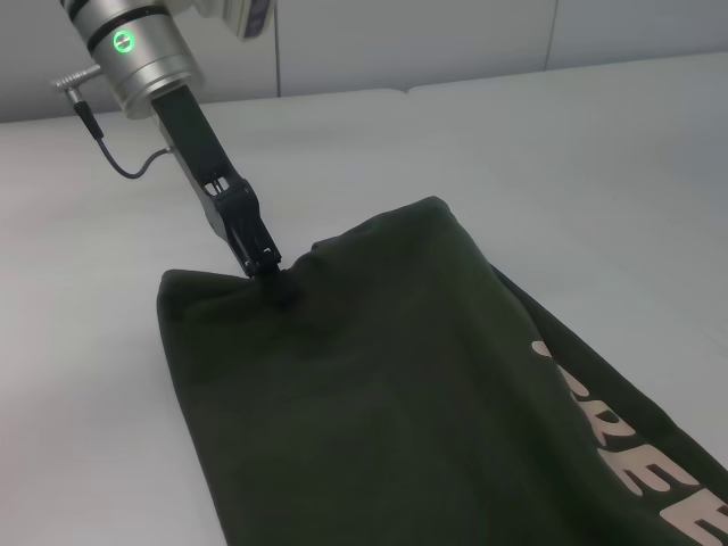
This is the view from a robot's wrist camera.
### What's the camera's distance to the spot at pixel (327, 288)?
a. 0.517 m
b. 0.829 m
a.

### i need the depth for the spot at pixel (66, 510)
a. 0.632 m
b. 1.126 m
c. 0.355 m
c.

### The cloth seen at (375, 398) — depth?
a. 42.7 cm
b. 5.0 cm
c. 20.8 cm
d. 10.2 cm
a.

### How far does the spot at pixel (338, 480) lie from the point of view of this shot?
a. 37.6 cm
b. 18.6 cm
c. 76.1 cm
a.

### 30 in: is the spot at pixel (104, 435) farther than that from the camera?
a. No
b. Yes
a.

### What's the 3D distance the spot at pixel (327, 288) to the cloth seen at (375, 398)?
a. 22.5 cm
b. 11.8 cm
b.

